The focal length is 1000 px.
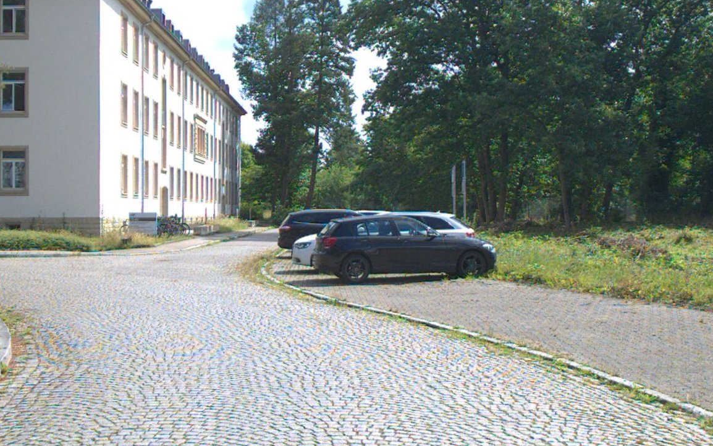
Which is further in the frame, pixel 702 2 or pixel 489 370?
pixel 702 2

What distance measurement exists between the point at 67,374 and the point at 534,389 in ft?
14.5

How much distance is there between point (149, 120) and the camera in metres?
58.4

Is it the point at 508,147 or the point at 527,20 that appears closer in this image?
the point at 527,20

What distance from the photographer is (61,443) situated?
266 inches

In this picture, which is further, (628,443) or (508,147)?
(508,147)

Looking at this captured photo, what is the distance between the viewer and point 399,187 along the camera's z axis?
7116cm

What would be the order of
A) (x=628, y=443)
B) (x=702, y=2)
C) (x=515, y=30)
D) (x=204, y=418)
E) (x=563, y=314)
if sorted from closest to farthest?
(x=628, y=443)
(x=204, y=418)
(x=563, y=314)
(x=515, y=30)
(x=702, y=2)

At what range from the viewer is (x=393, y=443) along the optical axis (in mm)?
6662

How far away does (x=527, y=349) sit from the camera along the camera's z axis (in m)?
12.3

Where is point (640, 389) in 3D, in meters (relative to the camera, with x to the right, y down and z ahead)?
(2.58, 1.44, 9.26)

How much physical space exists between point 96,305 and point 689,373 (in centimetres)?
973

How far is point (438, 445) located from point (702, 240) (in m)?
43.3

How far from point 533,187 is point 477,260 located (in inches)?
2238

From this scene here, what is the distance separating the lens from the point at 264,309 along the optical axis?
15.6 metres

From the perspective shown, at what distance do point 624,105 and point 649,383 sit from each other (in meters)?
61.4

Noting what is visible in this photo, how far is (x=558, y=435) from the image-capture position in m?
7.05

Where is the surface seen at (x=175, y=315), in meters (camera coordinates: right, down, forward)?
(-2.70, 1.32, 14.72)

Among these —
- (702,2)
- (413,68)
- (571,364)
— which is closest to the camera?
(571,364)

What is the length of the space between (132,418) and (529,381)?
381cm

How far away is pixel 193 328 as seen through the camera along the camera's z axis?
13154 mm

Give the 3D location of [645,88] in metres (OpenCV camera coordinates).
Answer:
(19.93, -8.88, 69.99)

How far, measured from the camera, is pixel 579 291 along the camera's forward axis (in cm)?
1928
